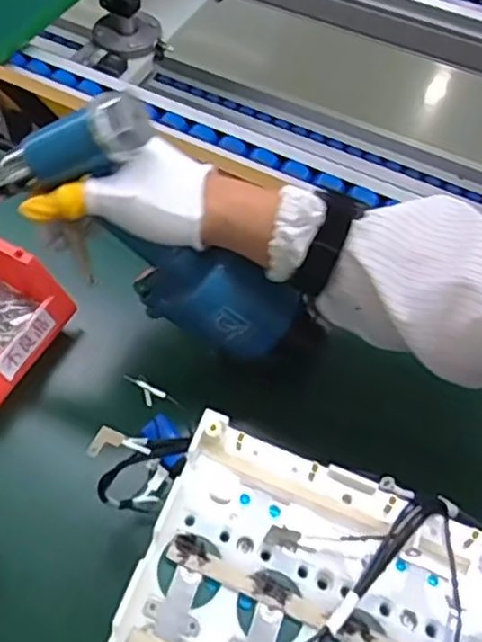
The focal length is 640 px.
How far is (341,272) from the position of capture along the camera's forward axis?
16.44 inches

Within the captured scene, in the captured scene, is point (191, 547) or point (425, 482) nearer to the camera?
point (191, 547)

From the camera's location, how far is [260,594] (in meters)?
0.347

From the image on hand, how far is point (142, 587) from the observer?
1.120 feet

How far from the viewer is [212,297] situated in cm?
47.6

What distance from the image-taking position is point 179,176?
415 mm

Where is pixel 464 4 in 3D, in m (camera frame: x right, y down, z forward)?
(0.330, -0.465, 0.885)

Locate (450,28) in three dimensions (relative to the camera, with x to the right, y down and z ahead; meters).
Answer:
(0.317, -0.440, 0.912)

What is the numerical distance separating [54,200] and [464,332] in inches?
10.37

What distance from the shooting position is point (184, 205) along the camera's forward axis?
40.3 cm

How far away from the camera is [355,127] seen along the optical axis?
4.220ft

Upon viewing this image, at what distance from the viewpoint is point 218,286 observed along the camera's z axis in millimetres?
468

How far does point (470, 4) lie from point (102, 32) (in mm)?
558

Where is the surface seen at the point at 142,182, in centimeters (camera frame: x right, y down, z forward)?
(-6.2, -8.8, 39.5)

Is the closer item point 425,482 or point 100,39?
point 425,482

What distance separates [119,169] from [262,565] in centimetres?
23.9

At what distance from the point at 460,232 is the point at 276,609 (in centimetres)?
23.5

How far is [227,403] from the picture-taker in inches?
32.21

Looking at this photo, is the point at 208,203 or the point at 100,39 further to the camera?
the point at 100,39

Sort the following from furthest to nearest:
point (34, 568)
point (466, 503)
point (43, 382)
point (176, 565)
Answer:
point (466, 503), point (43, 382), point (34, 568), point (176, 565)

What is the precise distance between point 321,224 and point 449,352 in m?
0.111

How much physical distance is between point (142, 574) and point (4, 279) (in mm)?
324

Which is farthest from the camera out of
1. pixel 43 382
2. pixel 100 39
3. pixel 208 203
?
pixel 100 39
